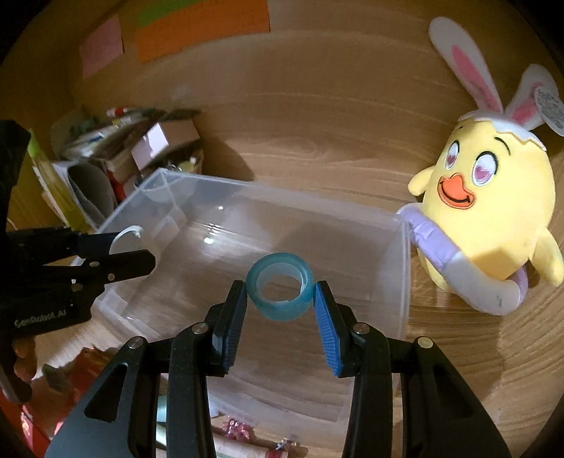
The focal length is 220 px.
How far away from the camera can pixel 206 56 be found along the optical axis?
0.19 meters

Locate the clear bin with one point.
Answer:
(404,268)

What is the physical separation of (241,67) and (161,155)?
15.0 cm

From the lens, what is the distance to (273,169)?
0.974 ft

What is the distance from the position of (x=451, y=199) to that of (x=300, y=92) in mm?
191

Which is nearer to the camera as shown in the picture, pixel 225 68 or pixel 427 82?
pixel 427 82

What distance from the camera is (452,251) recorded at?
118mm

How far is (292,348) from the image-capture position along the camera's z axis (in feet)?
0.53

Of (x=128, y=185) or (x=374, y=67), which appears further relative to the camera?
(x=128, y=185)

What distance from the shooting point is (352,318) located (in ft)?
0.27

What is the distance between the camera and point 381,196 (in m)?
0.28

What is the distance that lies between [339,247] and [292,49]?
219 millimetres

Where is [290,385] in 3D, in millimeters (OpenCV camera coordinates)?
(10, 119, 140)

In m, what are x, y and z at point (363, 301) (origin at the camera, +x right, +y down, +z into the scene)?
(0.080, 0.063, 0.184)

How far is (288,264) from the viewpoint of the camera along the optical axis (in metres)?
0.13

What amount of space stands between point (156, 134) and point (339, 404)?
33.4cm

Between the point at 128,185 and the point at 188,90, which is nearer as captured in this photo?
the point at 188,90

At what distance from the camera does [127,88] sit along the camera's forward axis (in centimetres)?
23.1
